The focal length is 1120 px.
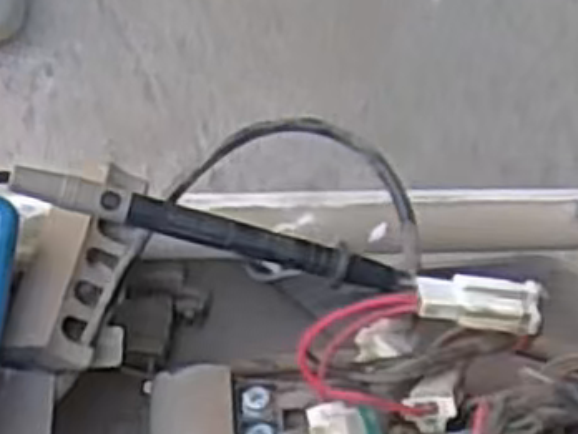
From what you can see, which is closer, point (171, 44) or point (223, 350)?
point (223, 350)

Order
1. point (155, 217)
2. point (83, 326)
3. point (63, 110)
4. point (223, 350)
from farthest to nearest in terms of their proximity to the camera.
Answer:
point (63, 110) > point (223, 350) > point (83, 326) > point (155, 217)

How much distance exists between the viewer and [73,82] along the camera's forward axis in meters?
0.979

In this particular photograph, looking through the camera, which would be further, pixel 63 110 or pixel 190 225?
pixel 63 110

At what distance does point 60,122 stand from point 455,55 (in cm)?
34.7

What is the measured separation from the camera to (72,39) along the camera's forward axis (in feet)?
3.292

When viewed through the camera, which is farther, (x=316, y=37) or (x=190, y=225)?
(x=316, y=37)

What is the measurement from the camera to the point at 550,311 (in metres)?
0.406

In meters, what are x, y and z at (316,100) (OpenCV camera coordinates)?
(0.024, -0.100, 0.961)

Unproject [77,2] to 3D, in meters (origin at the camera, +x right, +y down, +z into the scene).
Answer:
(-0.191, -0.194, 1.022)

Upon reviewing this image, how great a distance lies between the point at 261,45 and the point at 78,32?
16.4cm

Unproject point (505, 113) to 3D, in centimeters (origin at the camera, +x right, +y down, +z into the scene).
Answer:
(18.6, -8.9, 95.7)

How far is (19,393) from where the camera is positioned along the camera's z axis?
1.143 ft

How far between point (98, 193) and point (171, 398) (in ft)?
0.294

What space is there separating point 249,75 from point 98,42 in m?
0.141

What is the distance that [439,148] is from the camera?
0.946 m

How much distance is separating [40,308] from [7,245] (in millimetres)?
22

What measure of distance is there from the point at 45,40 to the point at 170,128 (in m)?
0.150

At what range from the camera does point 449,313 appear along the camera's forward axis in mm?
324

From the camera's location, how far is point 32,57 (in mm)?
995

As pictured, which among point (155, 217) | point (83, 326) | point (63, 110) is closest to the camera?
point (155, 217)

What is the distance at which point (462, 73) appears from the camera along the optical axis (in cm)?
97.5

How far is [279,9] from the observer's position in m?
1.004
